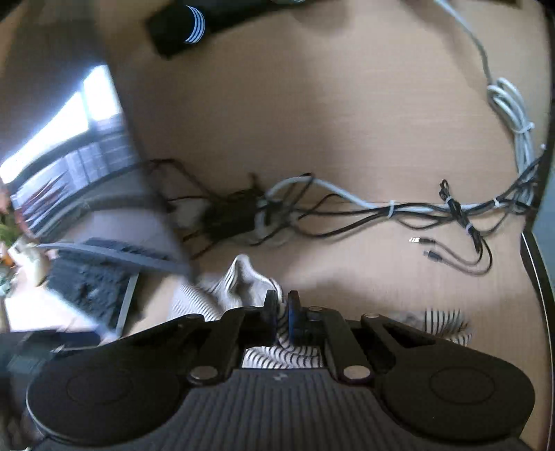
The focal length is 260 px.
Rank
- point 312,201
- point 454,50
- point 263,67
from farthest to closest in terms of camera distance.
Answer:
1. point 312,201
2. point 263,67
3. point 454,50

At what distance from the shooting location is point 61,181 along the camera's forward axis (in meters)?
0.234

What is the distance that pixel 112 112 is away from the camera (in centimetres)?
14.6

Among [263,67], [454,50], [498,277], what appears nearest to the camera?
[454,50]

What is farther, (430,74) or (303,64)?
(303,64)

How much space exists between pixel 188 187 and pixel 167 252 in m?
0.277

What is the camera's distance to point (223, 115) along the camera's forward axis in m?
0.347

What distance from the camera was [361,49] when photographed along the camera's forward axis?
0.228 metres

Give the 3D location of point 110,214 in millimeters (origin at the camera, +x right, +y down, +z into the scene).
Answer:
(-183, -22, 233)

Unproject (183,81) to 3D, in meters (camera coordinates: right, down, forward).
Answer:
(-0.147, -0.229, 0.320)

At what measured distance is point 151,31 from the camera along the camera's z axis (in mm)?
251

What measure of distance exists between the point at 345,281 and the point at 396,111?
8.49 inches

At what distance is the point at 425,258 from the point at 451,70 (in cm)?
22.8

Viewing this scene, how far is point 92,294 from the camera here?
13.62 inches

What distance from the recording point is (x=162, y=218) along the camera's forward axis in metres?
0.198

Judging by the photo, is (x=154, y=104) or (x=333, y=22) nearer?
(x=333, y=22)

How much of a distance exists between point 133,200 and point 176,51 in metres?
0.248

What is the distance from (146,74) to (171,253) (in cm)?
31.2

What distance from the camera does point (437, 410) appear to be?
37 millimetres

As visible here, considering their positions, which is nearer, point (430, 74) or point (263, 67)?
point (430, 74)

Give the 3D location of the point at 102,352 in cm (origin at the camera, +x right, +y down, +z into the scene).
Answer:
(-4.9, 3.2, 5.3)

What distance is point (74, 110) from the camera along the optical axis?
0.150 metres

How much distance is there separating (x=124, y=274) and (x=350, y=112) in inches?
15.52
